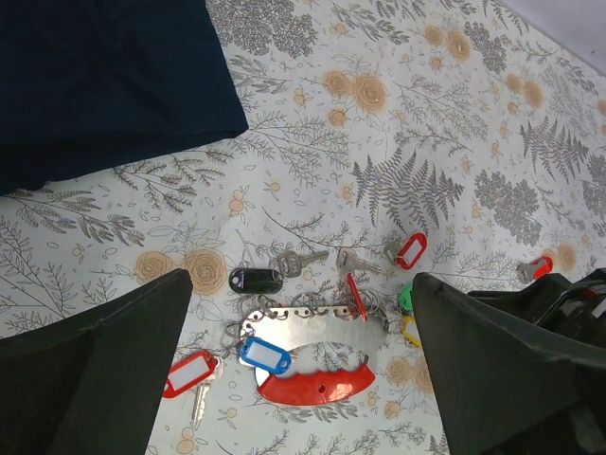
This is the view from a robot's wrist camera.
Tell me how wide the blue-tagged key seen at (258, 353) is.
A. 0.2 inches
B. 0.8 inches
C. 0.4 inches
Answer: B. 0.8 inches
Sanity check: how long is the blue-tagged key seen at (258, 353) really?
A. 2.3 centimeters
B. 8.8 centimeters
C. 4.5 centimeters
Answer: C. 4.5 centimeters
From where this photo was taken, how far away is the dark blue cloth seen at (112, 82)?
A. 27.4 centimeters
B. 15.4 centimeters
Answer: A. 27.4 centimeters
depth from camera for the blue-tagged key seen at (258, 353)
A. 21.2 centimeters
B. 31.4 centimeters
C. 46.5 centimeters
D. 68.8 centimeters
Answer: B. 31.4 centimeters
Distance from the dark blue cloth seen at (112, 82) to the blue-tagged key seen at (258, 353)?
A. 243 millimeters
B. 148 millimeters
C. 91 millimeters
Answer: A. 243 millimeters
